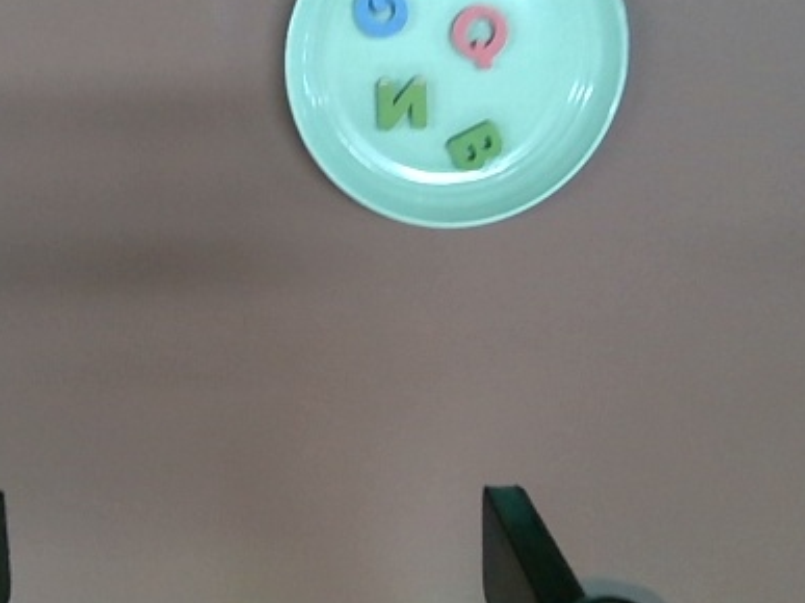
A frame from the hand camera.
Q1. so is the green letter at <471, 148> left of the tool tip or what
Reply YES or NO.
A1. NO

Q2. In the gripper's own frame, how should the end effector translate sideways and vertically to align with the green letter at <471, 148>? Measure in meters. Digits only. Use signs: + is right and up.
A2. 0.121, 0.058

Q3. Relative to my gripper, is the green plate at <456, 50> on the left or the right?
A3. right

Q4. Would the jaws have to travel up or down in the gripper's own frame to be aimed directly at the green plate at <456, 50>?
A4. up

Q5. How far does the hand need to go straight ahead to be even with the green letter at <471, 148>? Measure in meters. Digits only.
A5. 0.344

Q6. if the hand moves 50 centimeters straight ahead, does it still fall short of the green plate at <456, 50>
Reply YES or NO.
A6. NO

